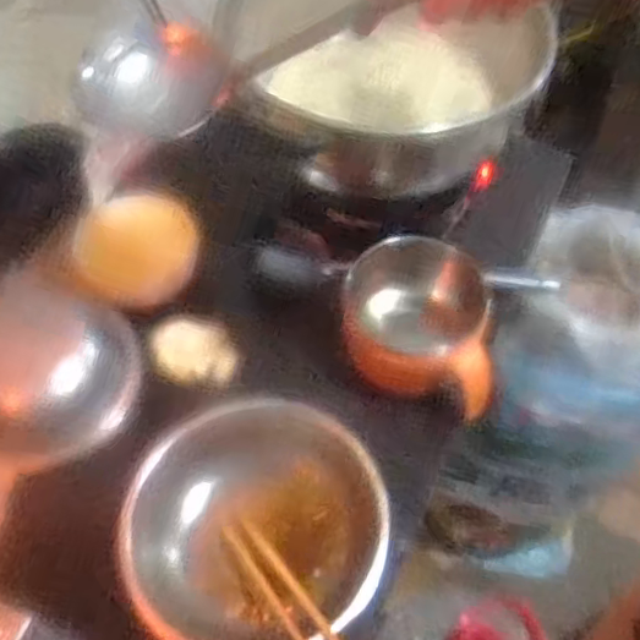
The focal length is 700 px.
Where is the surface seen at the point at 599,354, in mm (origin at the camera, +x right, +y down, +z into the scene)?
(338, 42, 838)

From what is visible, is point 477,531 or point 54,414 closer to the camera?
point 54,414

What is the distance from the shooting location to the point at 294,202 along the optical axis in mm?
802

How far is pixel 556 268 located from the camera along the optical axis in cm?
89.8

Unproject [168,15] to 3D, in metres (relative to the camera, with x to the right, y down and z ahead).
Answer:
(-0.219, -0.440, 1.044)

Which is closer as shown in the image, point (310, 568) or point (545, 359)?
point (310, 568)

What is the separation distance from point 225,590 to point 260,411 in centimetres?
16.0

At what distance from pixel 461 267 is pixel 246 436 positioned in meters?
0.273

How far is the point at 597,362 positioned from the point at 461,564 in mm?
637

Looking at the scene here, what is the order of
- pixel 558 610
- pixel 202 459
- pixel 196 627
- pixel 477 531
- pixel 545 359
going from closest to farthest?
pixel 196 627 < pixel 202 459 < pixel 545 359 < pixel 477 531 < pixel 558 610

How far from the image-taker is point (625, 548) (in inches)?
51.73

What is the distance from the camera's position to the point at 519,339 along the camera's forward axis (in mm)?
838

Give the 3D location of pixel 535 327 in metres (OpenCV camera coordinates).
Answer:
(0.258, 0.009, 0.834)

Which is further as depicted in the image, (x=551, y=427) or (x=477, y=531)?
(x=477, y=531)

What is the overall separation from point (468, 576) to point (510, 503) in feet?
1.094

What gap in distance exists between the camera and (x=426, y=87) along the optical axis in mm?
794

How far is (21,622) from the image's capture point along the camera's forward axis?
516 millimetres

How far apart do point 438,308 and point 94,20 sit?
22.22 inches

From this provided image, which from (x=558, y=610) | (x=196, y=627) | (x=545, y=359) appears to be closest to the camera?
(x=196, y=627)

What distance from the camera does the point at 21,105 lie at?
85.4 centimetres

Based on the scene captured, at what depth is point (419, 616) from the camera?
119.2cm

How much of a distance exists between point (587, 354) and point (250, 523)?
1.524 feet

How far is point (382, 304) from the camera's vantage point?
735 mm
